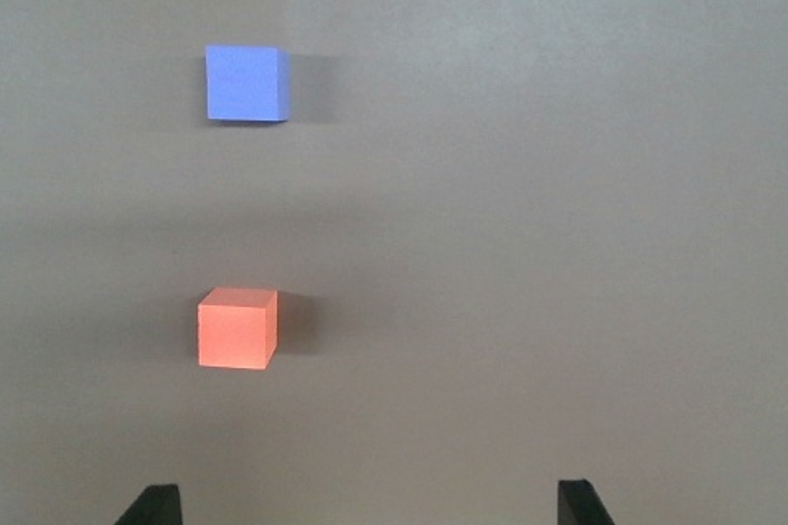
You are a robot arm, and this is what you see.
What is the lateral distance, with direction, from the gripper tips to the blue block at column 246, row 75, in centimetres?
Should be 12 centimetres left.
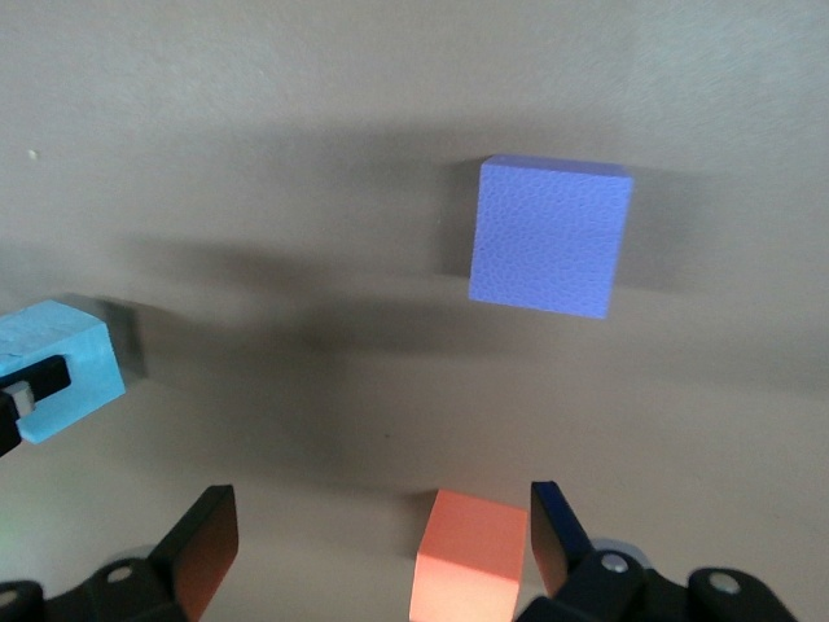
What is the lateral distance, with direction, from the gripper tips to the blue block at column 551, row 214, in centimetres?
Should be 7 centimetres right.
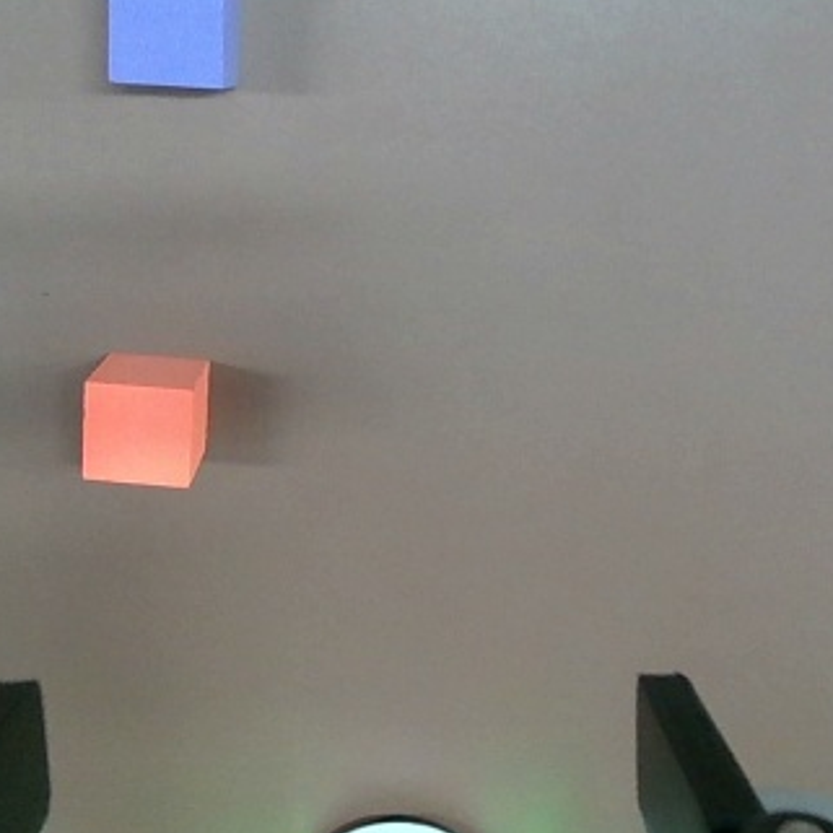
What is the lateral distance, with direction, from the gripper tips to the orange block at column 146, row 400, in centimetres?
Should be 13 centimetres left.
